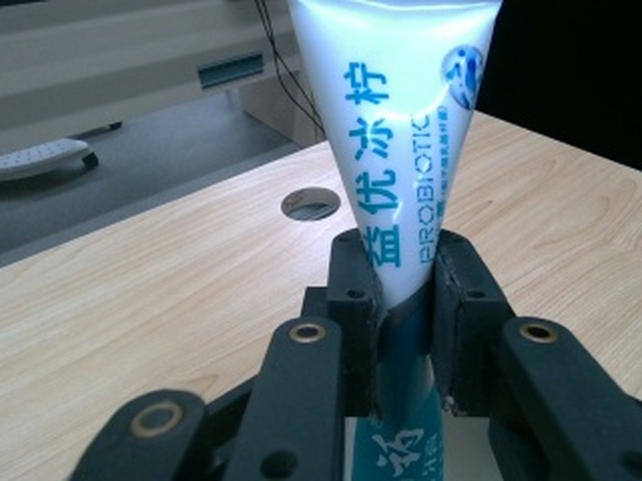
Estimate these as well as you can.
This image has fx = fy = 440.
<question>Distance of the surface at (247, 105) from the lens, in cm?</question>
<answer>Approximately 192.1 centimetres</answer>
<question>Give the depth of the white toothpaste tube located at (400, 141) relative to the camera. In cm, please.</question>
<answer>Approximately 7.7 centimetres</answer>
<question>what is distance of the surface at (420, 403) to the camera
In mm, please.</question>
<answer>Approximately 91 millimetres</answer>
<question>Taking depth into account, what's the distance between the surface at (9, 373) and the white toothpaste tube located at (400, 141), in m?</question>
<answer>Approximately 0.281 metres</answer>
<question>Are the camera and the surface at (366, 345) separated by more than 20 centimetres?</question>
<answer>Nope</answer>
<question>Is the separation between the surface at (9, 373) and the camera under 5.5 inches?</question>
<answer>Nope</answer>
